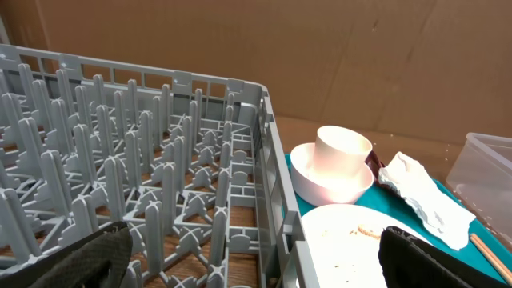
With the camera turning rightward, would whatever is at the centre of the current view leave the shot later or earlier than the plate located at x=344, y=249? Earlier.
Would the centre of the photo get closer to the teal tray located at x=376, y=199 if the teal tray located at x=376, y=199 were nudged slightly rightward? No.
